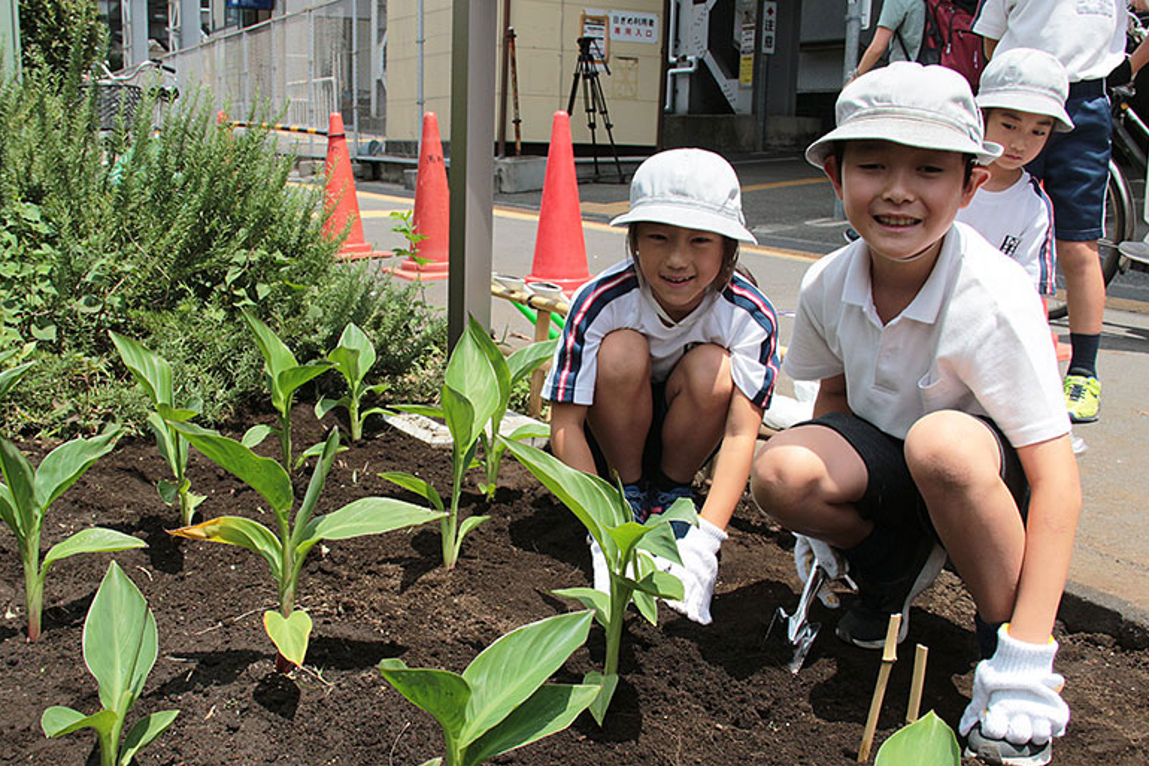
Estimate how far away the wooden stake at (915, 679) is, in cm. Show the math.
Endpoints: (922, 644), (911, 723)
True size ≈ 10.7 cm
Size in pixels = √((922 - 911)² + (723 - 644)²) = 80 px
Focal length ≈ 1210 px
Depth = focal length × true size / size in pixels = 1210 × 10.7 / 80 = 161.8 cm
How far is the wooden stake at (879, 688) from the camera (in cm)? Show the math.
Endpoints: (898, 614), (864, 762)
True size ≈ 21.9 cm
Size in pixels = √((898 - 864)² + (762 - 614)²) = 152 px
Depth = focal length × true size / size in pixels = 1210 × 21.9 / 152 = 174.3 cm
